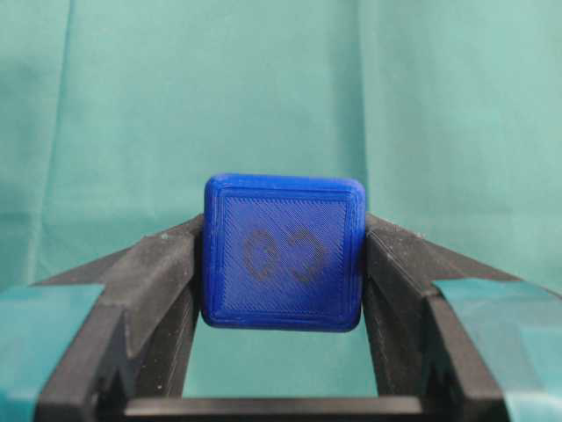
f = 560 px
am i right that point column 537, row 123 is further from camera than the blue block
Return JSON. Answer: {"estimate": true}
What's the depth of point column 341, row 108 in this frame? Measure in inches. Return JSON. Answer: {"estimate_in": 17.2}
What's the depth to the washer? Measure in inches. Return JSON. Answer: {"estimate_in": null}
